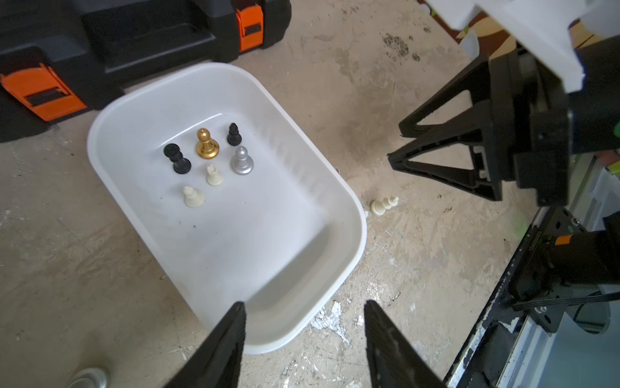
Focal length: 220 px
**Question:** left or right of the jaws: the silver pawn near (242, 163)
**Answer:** left

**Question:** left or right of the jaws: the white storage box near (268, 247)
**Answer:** left

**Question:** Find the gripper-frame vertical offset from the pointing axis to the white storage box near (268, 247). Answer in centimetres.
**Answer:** down: 7.6

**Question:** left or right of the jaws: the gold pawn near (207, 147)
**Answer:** left

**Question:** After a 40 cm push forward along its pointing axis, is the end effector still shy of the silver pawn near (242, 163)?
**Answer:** no

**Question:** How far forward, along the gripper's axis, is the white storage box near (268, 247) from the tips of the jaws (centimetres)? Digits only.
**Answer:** 12.9

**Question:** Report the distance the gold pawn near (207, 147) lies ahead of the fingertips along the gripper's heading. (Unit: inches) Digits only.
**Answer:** 7.1

